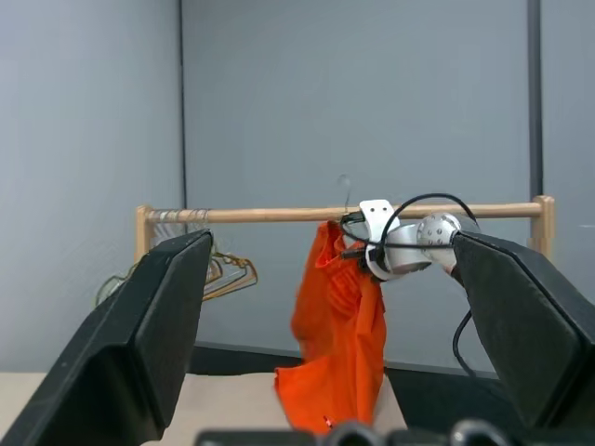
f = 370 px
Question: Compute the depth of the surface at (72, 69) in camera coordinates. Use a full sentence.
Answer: Seen from the camera, the surface at (72, 69) lies at a depth of 94.2 cm.

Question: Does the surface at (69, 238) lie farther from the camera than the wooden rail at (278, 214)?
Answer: Yep

